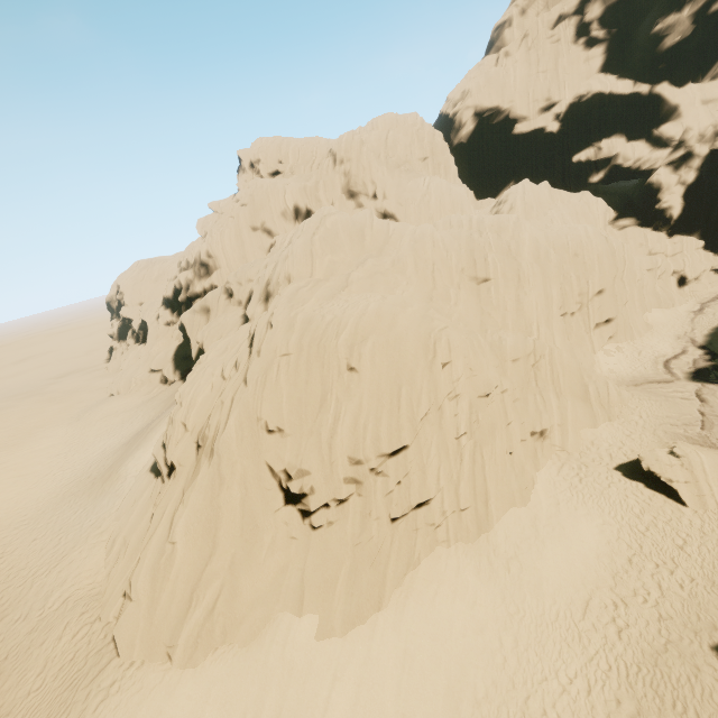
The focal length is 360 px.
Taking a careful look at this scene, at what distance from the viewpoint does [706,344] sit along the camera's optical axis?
95.5 ft

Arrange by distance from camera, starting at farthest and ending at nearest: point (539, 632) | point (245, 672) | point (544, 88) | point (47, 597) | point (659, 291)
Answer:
point (544, 88) > point (659, 291) > point (47, 597) > point (539, 632) > point (245, 672)

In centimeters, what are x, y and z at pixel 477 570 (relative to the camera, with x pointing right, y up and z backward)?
(489, -874, -1484)

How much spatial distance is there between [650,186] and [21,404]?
245 feet

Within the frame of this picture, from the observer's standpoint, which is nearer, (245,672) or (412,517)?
(245,672)

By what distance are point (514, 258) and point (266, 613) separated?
2599 cm

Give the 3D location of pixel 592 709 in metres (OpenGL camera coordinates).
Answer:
(7.06, -10.57, -10.83)

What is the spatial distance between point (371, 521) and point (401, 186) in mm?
34812

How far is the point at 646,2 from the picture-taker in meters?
40.7

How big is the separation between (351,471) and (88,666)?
36.1ft

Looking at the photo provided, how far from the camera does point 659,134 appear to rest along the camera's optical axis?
38.7 m

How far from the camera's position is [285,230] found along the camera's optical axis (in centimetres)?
3981

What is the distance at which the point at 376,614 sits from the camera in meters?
12.8

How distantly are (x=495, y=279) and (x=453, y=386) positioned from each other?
43.3ft

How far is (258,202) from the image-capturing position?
126ft

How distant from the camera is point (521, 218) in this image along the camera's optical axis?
3678 cm

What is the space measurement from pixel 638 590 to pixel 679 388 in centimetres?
1643

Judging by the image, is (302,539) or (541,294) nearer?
(302,539)

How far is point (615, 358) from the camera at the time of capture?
29.1 m

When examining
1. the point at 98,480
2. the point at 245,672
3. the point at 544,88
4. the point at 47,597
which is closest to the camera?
the point at 245,672

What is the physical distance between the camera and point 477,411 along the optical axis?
1741 cm

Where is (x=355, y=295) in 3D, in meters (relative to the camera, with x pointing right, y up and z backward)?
(-0.20, 3.28, -18.58)
